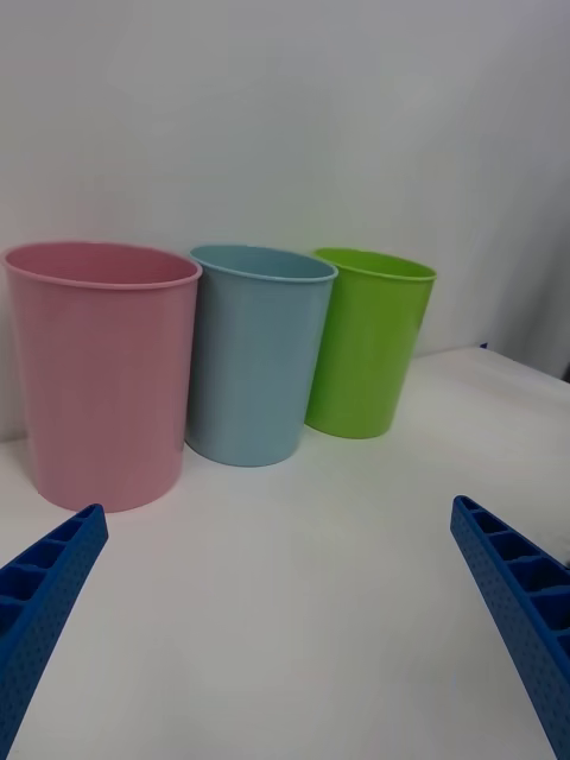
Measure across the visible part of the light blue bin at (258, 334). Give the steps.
Real span ≈ 26.6 cm
Opposite edges: (259, 465), (263, 249)
Span in the image = √((263 − 259)² + (465 − 249)²) = 216 px
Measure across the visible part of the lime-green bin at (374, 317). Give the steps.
Real span ≈ 26.2 cm
Opposite edges: (350, 438), (376, 253)
Span in the image = √((376 − 350)² + (438 − 253)²) = 187 px
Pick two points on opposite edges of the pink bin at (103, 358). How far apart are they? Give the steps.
Real span ≈ 14.4 cm
Opposite edges: (20, 374), (188, 380)
Span in the image = √((188 − 20)² + (380 − 374)²) = 168 px
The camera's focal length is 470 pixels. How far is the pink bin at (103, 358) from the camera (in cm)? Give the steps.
Distance from the camera = focal length × real span / span in the image = 470 × 14.4 / 168 = 40.3 cm
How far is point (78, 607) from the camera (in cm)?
34.7
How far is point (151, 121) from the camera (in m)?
0.477
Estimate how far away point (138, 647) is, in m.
0.325
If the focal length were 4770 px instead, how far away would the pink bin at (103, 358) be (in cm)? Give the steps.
Distance from the camera = focal length × real span / span in the image = 4770 × 14.4 / 168 = 408.9 cm
